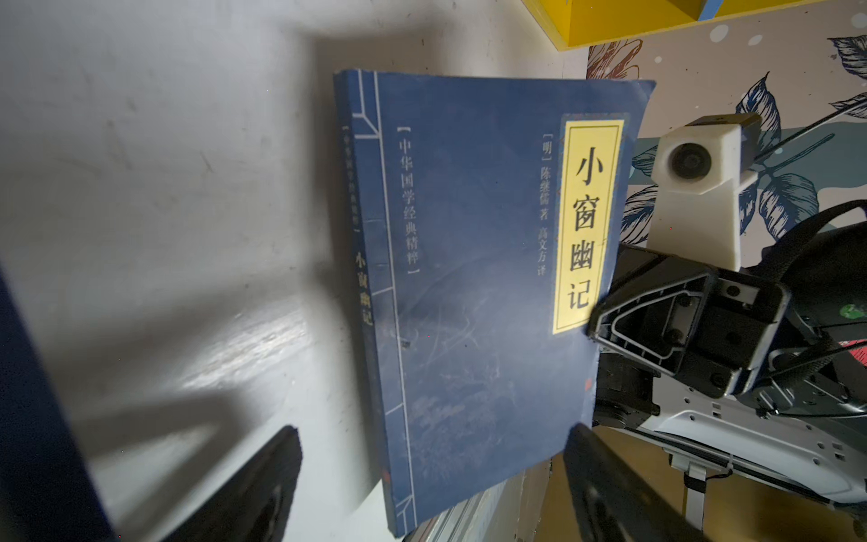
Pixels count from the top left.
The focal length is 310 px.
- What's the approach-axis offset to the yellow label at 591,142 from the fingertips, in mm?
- Approximately 77 mm.
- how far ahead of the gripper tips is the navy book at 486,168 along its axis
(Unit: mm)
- That'd be 55 mm.
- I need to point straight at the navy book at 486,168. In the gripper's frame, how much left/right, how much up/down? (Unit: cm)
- Go 2.2 cm to the right and 6.7 cm up.
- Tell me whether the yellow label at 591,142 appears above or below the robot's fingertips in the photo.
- The yellow label at 591,142 appears above the robot's fingertips in the photo.
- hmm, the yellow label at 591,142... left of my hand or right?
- The answer is right.
